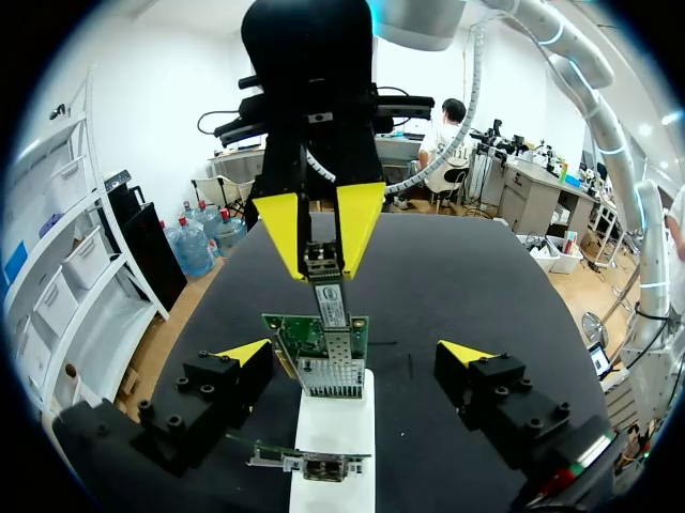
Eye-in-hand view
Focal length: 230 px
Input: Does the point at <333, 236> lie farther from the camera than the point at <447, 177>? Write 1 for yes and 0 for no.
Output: 0
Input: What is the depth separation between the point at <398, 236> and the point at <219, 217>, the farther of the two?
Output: Roughly 108.3cm
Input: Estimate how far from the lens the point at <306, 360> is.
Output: Roughly 15.6cm
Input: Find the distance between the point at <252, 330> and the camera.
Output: Roughly 29.0cm
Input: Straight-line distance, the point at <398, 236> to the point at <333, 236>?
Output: Roughly 14.1cm
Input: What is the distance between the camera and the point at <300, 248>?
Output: Roughly 9.9cm
